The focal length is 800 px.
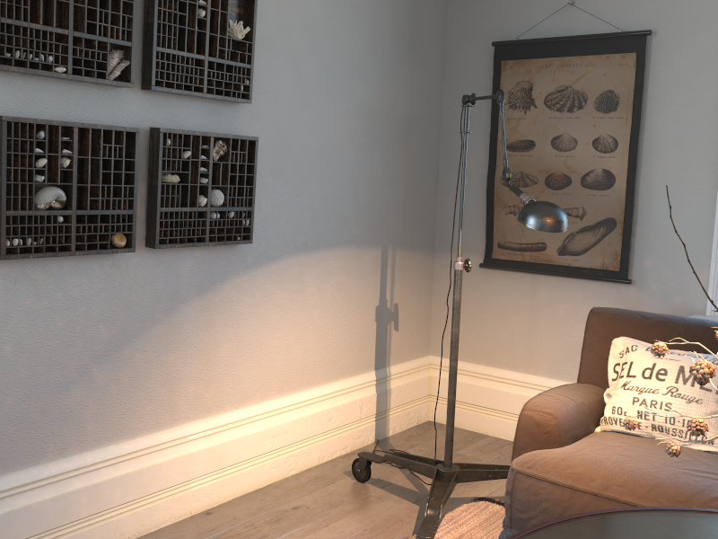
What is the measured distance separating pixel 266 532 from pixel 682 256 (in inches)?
84.4

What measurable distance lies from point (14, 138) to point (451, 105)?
244 cm

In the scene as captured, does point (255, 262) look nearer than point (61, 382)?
No

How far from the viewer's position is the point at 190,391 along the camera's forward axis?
3.04 metres

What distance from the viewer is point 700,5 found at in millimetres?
3408

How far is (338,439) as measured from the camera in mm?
3736

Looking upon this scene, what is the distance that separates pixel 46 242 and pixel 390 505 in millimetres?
1671

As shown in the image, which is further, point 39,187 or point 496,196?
point 496,196

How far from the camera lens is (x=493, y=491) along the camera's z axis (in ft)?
11.1

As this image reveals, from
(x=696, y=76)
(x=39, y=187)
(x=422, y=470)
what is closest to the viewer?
(x=39, y=187)

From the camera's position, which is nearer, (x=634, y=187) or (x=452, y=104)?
(x=634, y=187)

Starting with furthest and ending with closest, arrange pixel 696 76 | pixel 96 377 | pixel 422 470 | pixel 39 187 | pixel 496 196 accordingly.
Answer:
1. pixel 496 196
2. pixel 696 76
3. pixel 422 470
4. pixel 96 377
5. pixel 39 187

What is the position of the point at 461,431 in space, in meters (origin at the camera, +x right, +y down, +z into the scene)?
(0.54, 0.86, 4.19)

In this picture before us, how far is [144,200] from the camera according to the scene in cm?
279

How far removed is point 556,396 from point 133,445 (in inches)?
60.1

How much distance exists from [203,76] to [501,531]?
1.97 m

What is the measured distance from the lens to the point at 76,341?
2631 mm

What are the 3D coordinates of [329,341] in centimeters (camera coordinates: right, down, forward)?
(-13, 33, 368)

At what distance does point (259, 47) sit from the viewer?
315 cm

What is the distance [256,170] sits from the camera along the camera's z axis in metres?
3.10

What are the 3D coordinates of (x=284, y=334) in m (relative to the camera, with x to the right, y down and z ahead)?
(-0.32, 0.28, 3.42)

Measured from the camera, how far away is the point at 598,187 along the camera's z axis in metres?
3.70

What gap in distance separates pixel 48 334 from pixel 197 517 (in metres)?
0.96
